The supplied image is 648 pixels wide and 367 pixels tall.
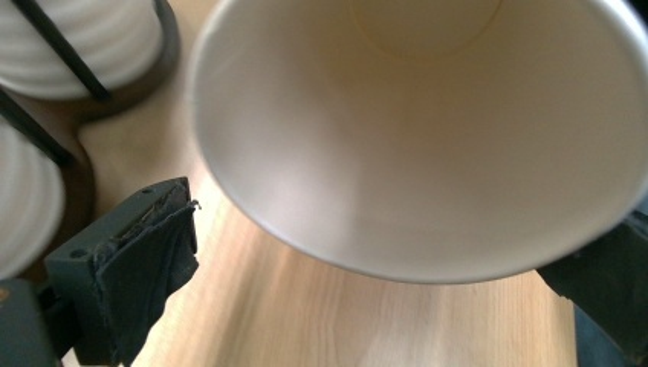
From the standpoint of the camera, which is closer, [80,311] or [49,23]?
[80,311]

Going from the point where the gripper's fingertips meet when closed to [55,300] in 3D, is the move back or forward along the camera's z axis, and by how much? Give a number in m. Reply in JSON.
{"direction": "back", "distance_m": 0.056}

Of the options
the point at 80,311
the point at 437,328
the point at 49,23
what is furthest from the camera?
the point at 437,328

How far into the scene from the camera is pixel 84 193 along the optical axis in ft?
0.498

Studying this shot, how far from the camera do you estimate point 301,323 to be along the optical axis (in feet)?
0.521

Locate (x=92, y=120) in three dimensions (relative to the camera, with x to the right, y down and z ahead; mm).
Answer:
(-118, -33, 168)

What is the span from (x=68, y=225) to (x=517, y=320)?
228 mm

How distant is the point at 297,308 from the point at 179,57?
15.7 centimetres

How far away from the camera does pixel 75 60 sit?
0.141 m

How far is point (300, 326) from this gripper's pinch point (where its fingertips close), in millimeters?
84

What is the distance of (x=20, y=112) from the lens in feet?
0.396

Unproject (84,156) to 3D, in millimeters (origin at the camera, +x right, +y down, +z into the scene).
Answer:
(-116, -13, 160)

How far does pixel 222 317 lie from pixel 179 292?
23mm

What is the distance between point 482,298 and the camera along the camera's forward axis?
0.596 feet

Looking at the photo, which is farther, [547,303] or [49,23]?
[547,303]

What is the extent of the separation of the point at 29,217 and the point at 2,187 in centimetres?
1.8

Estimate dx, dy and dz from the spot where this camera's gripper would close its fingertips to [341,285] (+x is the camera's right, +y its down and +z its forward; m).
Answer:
(-0.001, 0.050, 0.057)

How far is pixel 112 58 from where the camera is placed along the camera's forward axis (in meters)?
0.156

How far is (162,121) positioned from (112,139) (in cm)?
2.6

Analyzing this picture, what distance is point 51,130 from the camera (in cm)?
15.5

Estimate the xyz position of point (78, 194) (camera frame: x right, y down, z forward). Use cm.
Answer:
(-11.2, 0.5, 15.0)

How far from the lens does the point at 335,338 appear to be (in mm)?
159

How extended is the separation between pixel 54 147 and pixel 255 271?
104mm

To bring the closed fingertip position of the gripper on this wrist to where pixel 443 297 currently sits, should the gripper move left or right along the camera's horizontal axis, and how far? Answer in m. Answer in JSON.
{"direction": "right", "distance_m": 0.054}

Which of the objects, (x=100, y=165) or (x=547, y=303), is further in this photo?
(x=547, y=303)

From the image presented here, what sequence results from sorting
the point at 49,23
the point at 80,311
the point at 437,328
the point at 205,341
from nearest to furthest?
the point at 80,311 < the point at 49,23 < the point at 205,341 < the point at 437,328

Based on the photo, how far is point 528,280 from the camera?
19.1cm
